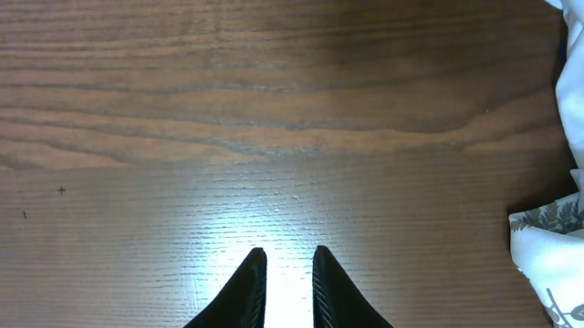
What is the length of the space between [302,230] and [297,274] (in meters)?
0.035

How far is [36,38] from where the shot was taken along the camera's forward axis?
8.32 inches

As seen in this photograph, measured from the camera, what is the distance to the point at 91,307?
0.785 feet

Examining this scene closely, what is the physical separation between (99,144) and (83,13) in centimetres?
9.3

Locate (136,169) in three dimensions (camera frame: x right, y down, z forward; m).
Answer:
(-0.114, 0.005, 0.221)

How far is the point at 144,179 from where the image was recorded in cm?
22.1

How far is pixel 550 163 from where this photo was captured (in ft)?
0.663

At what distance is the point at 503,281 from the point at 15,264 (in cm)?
37.9

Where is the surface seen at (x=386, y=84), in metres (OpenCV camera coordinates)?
(0.066, -0.054, 0.202)

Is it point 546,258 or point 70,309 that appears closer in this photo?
point 546,258

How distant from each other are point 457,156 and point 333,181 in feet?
0.288

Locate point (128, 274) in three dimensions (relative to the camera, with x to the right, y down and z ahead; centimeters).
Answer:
(-12.8, 8.9, 23.3)

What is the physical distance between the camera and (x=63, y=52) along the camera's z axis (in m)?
0.212

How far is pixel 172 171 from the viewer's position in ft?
0.719

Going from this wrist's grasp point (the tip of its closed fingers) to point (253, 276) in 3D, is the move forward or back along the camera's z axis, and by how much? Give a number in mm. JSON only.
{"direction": "back", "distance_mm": 22}

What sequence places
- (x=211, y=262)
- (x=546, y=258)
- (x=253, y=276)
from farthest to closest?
(x=211, y=262) > (x=546, y=258) > (x=253, y=276)

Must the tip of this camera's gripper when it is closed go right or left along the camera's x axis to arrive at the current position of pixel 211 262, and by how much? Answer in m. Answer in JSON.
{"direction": "left", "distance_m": 0.060}

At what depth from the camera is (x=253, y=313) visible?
6.7 cm

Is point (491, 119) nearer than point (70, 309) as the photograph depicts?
Yes

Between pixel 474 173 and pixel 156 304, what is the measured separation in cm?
26.0

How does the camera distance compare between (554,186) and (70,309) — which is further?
(70,309)

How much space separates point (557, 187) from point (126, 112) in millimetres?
311

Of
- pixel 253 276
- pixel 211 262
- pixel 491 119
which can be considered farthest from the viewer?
pixel 211 262

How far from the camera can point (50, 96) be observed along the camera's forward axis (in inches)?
8.53

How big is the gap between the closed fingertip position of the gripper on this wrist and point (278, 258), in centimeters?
13.4

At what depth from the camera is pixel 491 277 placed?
21.6 cm

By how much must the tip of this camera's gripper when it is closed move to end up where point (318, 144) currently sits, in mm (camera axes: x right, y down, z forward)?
(21, -48, 115)
